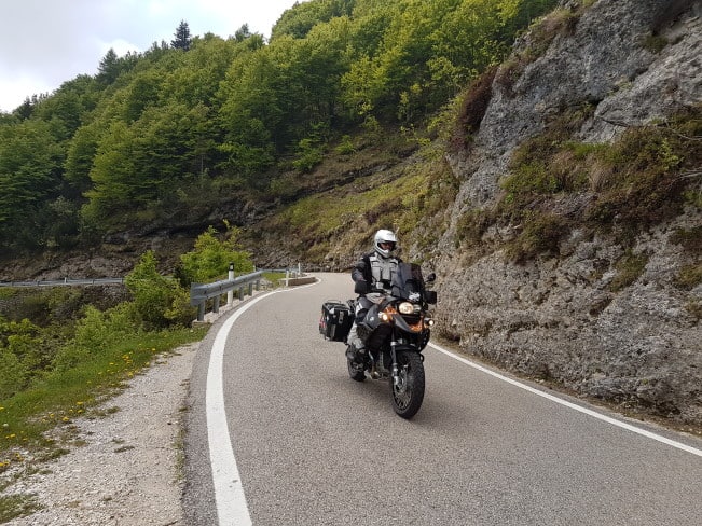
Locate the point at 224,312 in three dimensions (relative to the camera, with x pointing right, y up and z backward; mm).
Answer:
(-3566, -1387, -12961)

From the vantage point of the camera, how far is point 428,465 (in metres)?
3.80

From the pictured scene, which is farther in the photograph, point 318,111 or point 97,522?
point 318,111

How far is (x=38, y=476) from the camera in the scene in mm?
3451

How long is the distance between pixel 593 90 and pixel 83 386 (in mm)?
10844

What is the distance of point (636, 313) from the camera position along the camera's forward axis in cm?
603

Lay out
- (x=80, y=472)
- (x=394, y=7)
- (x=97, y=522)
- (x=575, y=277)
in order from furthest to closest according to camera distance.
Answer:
(x=394, y=7)
(x=575, y=277)
(x=80, y=472)
(x=97, y=522)

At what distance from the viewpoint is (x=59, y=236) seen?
52250 mm

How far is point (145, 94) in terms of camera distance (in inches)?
2685

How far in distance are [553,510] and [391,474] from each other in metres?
1.16

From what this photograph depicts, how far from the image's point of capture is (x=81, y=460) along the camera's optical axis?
3762 mm

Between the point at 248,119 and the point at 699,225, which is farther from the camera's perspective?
the point at 248,119

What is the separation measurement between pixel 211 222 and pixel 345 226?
58.2 feet

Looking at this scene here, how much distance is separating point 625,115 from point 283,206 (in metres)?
43.3

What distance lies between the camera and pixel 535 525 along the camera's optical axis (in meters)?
2.95

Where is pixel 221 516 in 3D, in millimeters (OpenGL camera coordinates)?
(-817, -1604, -2896)

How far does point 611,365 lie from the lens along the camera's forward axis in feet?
19.8

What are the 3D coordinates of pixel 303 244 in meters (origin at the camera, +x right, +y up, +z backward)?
(-4.60, 1.83, -44.47)

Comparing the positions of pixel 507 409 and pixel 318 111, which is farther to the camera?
pixel 318 111

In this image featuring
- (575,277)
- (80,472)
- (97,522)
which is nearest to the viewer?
(97,522)

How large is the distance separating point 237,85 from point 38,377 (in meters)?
51.1

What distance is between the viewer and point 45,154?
203 ft

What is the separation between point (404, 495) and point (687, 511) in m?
2.00
